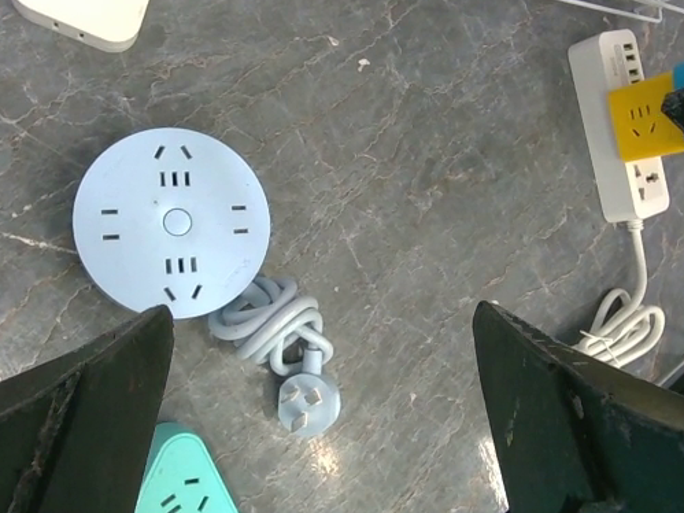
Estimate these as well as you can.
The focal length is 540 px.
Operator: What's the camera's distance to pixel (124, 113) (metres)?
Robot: Approx. 0.294 metres
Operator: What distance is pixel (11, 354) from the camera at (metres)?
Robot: Approx. 0.267 metres
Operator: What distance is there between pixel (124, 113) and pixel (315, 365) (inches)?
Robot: Approx. 7.1 inches
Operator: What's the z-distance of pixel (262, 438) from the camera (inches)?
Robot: Approx. 12.9 inches
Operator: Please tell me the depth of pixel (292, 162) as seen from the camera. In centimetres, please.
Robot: Approx. 34.0 centimetres
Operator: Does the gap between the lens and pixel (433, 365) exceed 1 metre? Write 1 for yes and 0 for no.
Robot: 0
